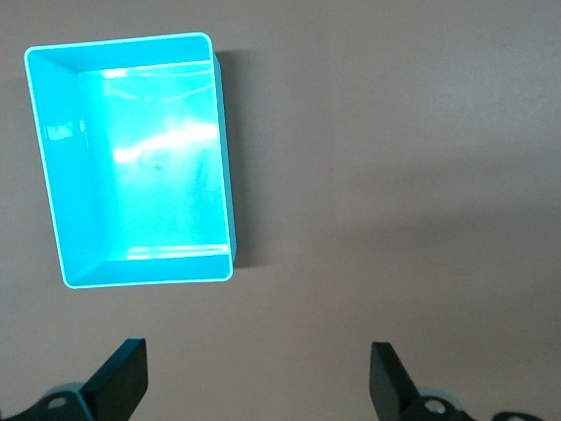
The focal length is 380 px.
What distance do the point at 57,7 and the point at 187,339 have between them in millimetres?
552

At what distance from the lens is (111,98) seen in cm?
58.5

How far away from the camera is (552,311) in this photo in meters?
0.61

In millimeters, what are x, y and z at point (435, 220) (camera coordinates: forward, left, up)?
(597, -245, -16)

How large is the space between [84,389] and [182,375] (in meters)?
0.59

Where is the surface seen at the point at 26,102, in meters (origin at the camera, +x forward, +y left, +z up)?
(0.591, 0.394, 0.166)

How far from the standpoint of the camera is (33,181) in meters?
0.61

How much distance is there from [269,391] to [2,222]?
0.53 meters

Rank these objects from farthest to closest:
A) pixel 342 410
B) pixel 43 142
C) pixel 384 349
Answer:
1. pixel 342 410
2. pixel 43 142
3. pixel 384 349

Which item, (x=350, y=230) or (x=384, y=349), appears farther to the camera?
(x=350, y=230)

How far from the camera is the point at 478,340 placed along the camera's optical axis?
62.4 centimetres

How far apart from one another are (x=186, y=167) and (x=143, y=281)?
0.603 ft

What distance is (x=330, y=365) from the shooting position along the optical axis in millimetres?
639

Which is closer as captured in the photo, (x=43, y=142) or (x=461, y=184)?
(x=43, y=142)

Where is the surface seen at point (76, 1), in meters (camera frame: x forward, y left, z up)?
(0.566, 0.301, 0.307)

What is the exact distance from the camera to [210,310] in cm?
63.1

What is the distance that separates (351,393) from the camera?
64.6 cm

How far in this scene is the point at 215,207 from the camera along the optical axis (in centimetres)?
60.4

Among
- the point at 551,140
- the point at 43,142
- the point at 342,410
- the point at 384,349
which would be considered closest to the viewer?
the point at 384,349

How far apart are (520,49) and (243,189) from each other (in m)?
0.46

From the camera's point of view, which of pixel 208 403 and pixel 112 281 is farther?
pixel 208 403

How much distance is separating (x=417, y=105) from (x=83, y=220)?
53.9 centimetres

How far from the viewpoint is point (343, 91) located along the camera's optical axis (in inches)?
22.52
